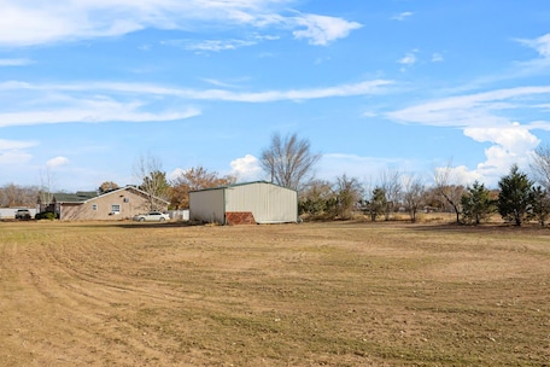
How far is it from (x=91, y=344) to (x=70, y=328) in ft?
3.68

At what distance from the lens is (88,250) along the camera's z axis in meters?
21.2

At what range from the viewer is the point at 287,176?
67423 millimetres

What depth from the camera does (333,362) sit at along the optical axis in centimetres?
614

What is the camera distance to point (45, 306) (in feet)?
33.1

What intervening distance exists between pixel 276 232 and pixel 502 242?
46.9 feet

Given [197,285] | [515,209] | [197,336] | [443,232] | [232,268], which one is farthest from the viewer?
[515,209]

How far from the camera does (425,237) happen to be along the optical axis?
26504 mm

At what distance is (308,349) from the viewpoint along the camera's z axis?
671cm

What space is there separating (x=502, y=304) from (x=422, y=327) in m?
2.56

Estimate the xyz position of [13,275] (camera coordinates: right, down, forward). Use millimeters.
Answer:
(-7076, 2531, 14351)

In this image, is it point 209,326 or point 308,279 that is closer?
point 209,326

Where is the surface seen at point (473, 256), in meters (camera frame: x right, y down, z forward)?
(7.00, 2.58, 17.24)

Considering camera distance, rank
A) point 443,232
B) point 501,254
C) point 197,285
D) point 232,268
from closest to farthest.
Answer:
point 197,285 < point 232,268 < point 501,254 < point 443,232

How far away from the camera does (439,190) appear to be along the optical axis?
46.9 meters

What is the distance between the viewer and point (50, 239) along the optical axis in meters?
27.4

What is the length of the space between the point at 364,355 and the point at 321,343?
0.78m

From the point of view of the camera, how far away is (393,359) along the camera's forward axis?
20.3ft

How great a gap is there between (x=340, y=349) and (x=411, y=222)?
3862 centimetres

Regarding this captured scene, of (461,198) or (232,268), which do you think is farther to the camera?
(461,198)

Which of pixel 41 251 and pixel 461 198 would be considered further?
pixel 461 198

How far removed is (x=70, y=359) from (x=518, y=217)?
1414 inches

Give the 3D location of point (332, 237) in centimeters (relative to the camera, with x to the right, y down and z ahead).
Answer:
(312, 293, 2721)
